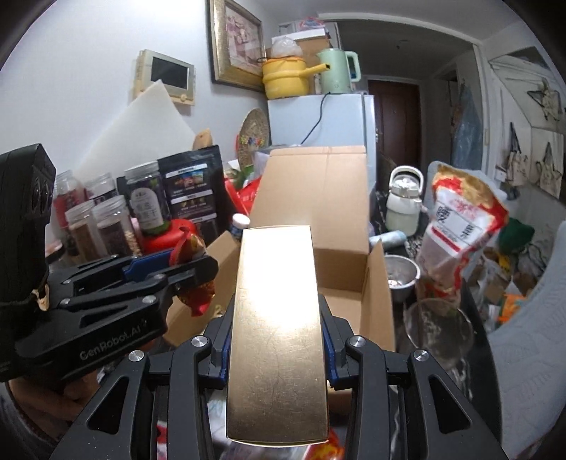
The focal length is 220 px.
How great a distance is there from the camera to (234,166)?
0.692 meters

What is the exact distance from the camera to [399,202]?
1.636 feet

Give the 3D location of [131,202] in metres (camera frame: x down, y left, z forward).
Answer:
(-0.061, 0.232, 0.283)

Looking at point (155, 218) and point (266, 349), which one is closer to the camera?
point (266, 349)

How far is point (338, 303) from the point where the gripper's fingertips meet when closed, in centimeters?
26.4

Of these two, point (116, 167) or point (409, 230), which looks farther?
point (409, 230)

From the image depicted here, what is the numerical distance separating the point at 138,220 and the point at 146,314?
28.2 centimetres

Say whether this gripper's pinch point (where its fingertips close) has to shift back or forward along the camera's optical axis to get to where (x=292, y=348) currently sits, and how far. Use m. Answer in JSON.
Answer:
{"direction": "back", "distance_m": 0.053}

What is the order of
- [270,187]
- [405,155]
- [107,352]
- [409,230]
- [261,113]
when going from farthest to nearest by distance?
1. [405,155]
2. [261,113]
3. [409,230]
4. [270,187]
5. [107,352]

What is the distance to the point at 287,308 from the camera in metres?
0.086

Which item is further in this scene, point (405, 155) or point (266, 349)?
point (405, 155)

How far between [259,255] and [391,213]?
54.0 centimetres

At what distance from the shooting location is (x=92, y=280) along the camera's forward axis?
11.1 cm

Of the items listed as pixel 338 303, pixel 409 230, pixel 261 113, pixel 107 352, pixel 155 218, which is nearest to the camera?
pixel 107 352

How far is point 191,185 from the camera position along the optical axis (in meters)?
0.395

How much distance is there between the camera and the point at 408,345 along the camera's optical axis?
0.168 meters

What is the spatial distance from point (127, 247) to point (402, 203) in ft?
1.969

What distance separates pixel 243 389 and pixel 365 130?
1.041 meters

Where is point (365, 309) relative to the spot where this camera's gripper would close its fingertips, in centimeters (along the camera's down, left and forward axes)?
(6.0, -12.5, 15.7)

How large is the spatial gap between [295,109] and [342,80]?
27.4 centimetres

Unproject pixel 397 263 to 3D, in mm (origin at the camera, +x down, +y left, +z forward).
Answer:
(43, -230, 378)

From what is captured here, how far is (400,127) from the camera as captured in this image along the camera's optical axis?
282.6 centimetres

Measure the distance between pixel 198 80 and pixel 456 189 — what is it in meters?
0.803

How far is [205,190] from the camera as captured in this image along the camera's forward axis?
0.404m

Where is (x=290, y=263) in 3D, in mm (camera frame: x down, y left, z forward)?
(10, -5, 98)

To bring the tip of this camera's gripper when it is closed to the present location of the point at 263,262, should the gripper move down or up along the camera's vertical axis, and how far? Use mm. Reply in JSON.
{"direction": "up", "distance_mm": 27}

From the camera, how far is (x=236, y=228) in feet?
1.307
